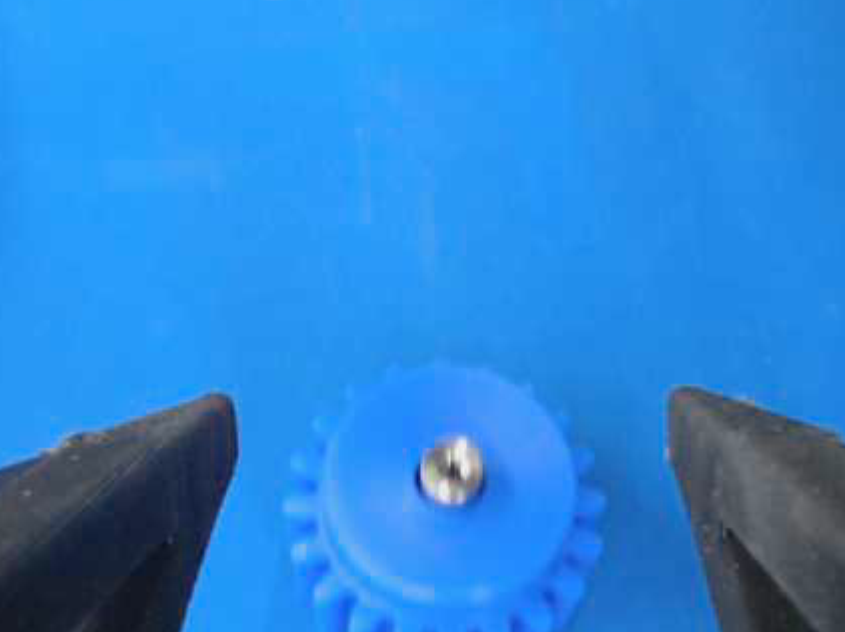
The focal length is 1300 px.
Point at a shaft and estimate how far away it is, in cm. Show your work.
Location: (451, 469)
Endpoints: (429, 494), (475, 449)
Apparent size = sqrt((475 - 429)^2 + (494 - 449)^2) = 64 px
Physical size ≈ 1.2 cm
Depth = focal length * physical size / apparent size = 1300 * 1.2 / 64 = 24.4 cm
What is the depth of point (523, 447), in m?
0.247
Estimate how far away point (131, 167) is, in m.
0.316
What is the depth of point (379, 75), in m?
0.333
